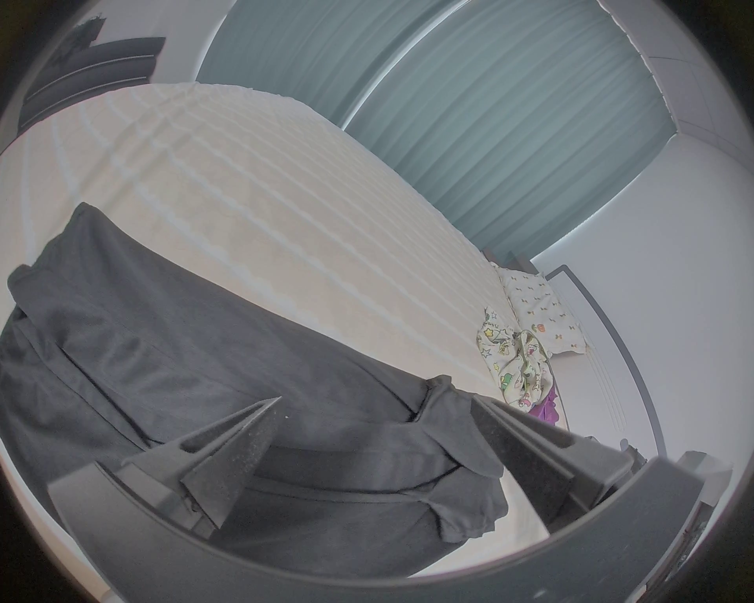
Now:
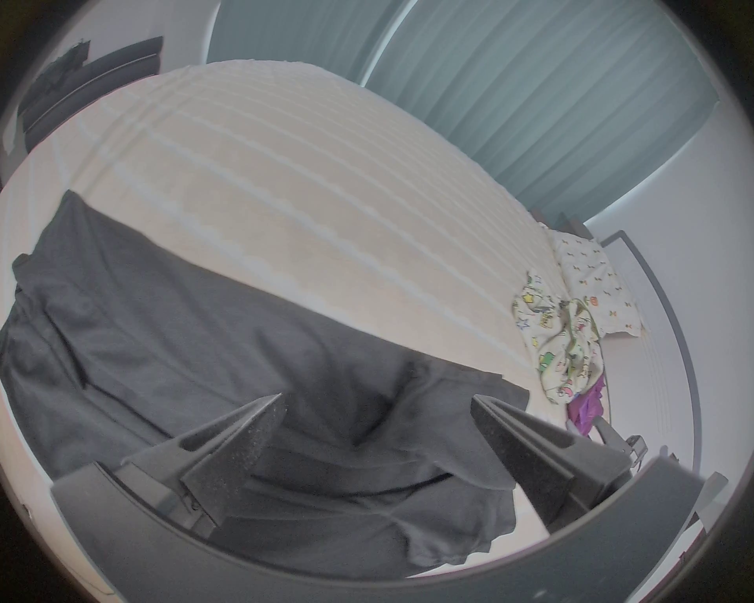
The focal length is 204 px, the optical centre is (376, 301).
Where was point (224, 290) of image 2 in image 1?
[294, 339]
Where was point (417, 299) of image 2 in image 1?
[416, 340]
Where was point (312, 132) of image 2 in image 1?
[320, 186]
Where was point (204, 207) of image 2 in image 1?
[251, 257]
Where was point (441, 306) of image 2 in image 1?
[432, 344]
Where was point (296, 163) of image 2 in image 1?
[316, 220]
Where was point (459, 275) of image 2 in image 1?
[439, 318]
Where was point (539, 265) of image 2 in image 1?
[493, 302]
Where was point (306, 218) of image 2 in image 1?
[336, 275]
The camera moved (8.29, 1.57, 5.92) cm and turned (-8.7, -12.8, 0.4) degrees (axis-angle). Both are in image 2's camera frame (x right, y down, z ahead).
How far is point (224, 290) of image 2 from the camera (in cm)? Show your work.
Match in image 1: (294, 339)
Lens distortion: too large to triangulate
Estimated depth ~ 13.4 cm
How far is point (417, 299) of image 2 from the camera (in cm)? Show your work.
Match in image 1: (416, 340)
Lens distortion: small
Without the rotation = (416, 340) rotated by (8.7, 12.8, -0.4) degrees = (465, 310)
Shift in x = 465 - 417 = 48 px
Pixels from centre = 465 - 376 = 89 px
Depth = (focal length * move right - pixels from centre * move ahead) / shift = (204 * 8.29 - 89 * 5.92) / 48 = (1691.16 - 526.88) / 48 = 1164.28 / 48 = 24.3 cm
